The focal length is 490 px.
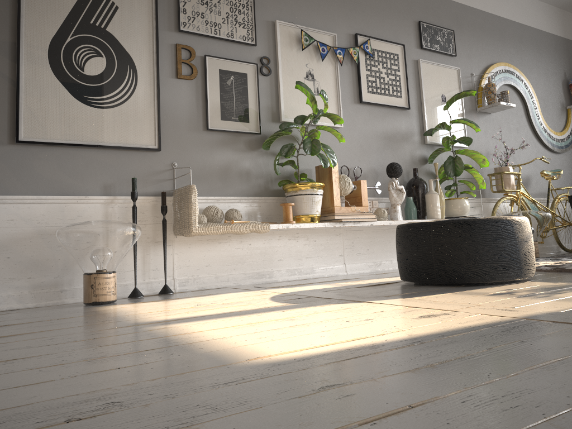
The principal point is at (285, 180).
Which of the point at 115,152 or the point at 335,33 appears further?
the point at 335,33

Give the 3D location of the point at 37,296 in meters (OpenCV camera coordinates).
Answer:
(-1.34, 0.62, 2.66)

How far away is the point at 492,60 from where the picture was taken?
5275 millimetres

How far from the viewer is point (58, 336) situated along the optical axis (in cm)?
163

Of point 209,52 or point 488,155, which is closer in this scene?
point 209,52

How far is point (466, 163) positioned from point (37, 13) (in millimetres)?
3828

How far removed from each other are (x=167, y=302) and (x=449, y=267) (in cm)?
144

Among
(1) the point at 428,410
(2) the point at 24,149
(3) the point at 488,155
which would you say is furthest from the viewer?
(3) the point at 488,155

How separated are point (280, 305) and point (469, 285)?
104 cm

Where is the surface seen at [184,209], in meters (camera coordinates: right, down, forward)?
(-0.61, 0.17, 2.95)

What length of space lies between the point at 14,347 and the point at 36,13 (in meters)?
2.09

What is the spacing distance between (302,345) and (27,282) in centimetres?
199

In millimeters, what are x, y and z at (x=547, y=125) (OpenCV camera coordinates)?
(2970, -623, 5620)

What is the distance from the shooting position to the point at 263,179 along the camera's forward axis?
354cm

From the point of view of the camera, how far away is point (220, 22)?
350 centimetres

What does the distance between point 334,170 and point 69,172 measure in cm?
176

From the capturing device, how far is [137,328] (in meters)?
1.72

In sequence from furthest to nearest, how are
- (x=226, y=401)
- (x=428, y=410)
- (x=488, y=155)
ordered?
(x=488, y=155) > (x=226, y=401) > (x=428, y=410)

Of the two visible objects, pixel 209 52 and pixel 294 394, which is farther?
pixel 209 52

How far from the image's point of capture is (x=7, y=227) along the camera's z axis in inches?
104

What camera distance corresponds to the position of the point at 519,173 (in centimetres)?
478

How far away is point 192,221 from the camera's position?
9.43 ft

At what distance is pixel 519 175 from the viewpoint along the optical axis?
16.1 ft
